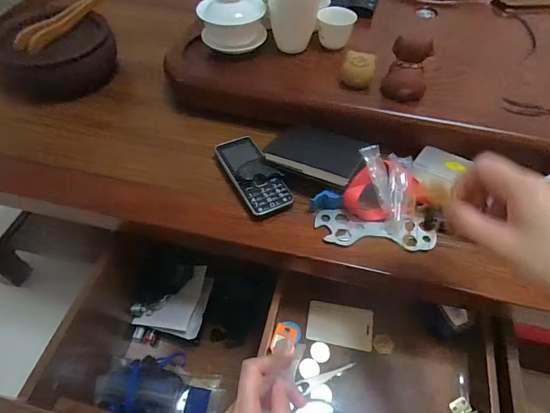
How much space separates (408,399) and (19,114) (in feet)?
2.275

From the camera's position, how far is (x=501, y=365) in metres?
0.408

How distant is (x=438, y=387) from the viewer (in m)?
0.432

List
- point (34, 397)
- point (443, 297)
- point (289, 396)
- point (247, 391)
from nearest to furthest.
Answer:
point (247, 391)
point (289, 396)
point (34, 397)
point (443, 297)

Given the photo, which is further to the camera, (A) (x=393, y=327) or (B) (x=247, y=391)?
(A) (x=393, y=327)

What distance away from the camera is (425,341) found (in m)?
0.456

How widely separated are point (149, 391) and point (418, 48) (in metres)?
0.551

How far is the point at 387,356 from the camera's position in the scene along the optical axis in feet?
1.486

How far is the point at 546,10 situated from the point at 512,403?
63.8 cm

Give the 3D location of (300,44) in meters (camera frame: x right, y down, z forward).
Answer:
(0.037, -0.237, 0.522)

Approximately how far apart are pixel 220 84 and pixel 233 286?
33.7 cm

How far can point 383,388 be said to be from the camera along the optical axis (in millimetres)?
435

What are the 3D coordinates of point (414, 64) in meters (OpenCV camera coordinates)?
(0.169, -0.172, 0.434)

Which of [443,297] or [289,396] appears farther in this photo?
[443,297]

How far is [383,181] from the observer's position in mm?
396

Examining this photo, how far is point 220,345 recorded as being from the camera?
611mm

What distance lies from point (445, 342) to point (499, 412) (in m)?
0.088

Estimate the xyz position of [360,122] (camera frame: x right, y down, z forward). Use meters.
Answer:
(0.114, -0.112, 0.477)

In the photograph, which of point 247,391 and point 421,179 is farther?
point 421,179

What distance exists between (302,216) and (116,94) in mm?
381

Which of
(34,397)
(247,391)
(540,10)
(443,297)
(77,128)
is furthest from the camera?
(540,10)

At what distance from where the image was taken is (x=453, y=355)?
446 millimetres

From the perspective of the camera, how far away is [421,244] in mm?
379
